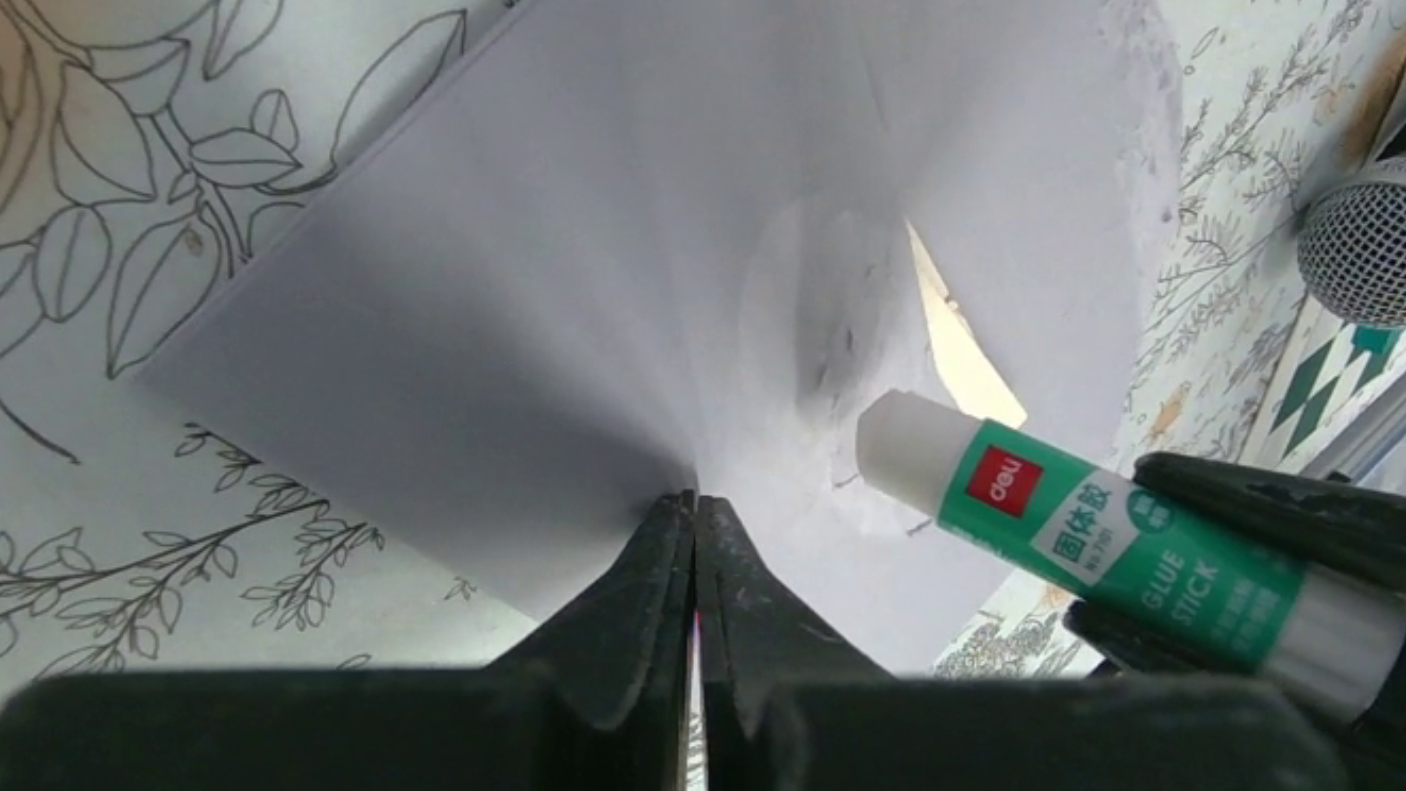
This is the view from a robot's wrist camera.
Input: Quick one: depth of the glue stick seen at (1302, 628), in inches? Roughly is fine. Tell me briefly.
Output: The camera is separated from the glue stick seen at (1302, 628) by 5in.
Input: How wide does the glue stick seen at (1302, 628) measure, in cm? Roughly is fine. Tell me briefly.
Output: The breadth of the glue stick seen at (1302, 628) is about 2cm.
